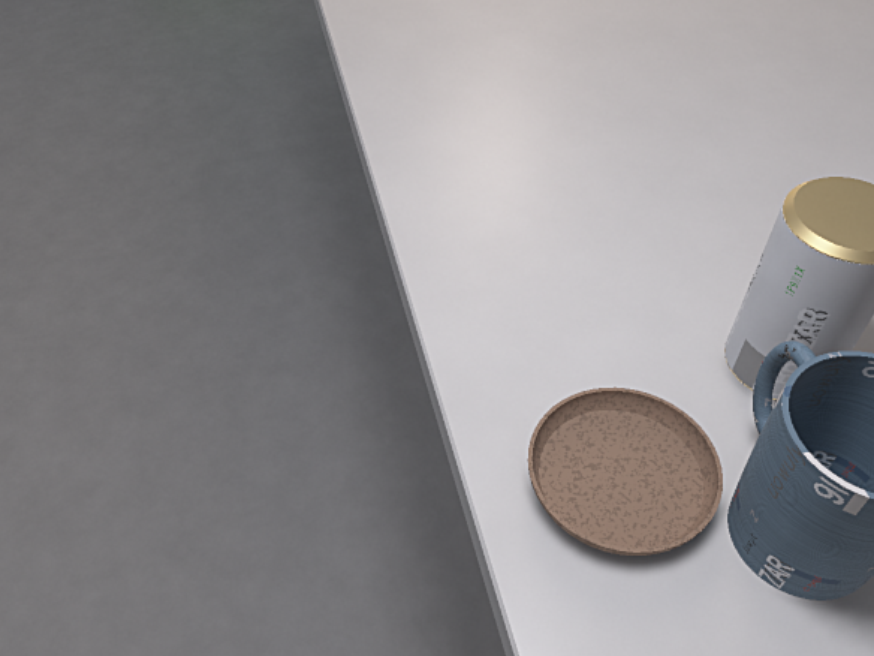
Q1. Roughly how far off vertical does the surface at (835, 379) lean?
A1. About 0°

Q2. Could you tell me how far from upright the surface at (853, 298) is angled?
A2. About 0°

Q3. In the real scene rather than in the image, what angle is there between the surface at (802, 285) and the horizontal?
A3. About 90°

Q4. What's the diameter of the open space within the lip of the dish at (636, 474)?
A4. About 10 cm

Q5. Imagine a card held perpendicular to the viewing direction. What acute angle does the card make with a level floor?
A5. About 42°

